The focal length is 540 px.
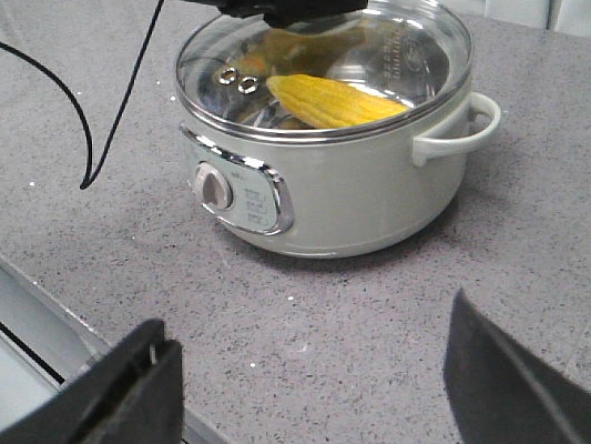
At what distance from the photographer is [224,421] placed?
0.370 meters

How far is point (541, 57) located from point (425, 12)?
0.870ft

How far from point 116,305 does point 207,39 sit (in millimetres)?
244

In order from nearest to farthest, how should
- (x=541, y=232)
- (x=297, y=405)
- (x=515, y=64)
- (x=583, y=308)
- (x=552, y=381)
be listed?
(x=552, y=381)
(x=297, y=405)
(x=583, y=308)
(x=541, y=232)
(x=515, y=64)

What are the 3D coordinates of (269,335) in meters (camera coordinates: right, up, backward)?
(-0.019, -0.085, -0.413)

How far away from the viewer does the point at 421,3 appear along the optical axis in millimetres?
468

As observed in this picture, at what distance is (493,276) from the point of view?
430 mm

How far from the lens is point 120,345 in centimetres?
10.0

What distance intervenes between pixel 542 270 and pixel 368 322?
0.474 feet

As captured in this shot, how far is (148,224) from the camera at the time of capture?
51.8 cm

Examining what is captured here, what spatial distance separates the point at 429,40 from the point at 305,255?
0.209 meters

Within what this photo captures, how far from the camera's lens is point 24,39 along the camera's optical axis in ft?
2.793

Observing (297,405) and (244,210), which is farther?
(244,210)

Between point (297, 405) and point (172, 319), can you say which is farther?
point (172, 319)

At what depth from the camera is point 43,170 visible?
59.7 centimetres

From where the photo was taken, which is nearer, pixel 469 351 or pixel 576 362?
pixel 469 351

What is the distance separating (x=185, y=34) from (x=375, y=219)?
0.535 metres

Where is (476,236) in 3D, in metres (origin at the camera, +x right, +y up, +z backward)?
(0.152, -0.013, -0.461)

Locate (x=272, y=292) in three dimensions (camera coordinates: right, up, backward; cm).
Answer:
(-1.9, -5.7, -44.2)

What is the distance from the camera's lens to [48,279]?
0.481 metres

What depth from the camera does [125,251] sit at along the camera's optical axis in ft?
1.626

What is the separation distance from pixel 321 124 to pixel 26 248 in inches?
11.65

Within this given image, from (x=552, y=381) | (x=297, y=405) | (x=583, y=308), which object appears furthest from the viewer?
(x=583, y=308)
